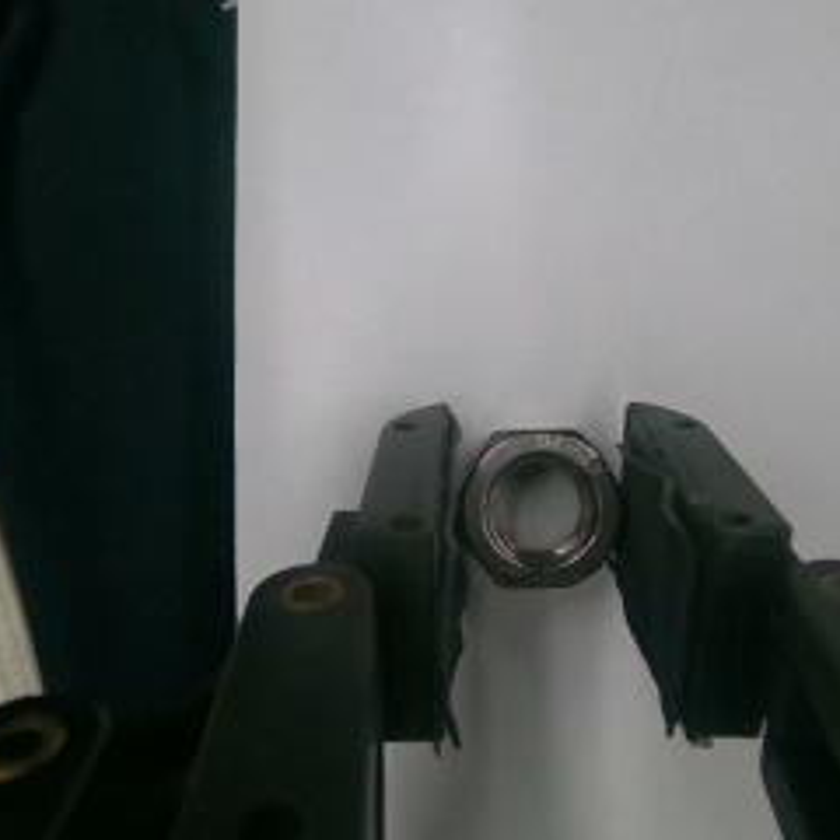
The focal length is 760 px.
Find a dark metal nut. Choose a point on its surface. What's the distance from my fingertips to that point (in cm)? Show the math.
Where the fingertips would meet: pixel (535, 464), depth ~ 11.2 cm
Dark metal nut: pixel (523, 568), depth ~ 8.6 cm
Ahead = object depth - fingertip depth = 8.6 - 11.2 = -2.6 cm
Right of the fingertips ~ -0.3 cm
Down from the fingertips ~ 1.0 cm
Distance = sqrt(ahead**2 + right**2 + down**2) = sqrt((-2.6)**2 + (-0.3)**2 + 1.0**2) = 2.8 cm
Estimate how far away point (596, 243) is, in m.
0.112
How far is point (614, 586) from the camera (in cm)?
9.5
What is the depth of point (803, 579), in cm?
6.7
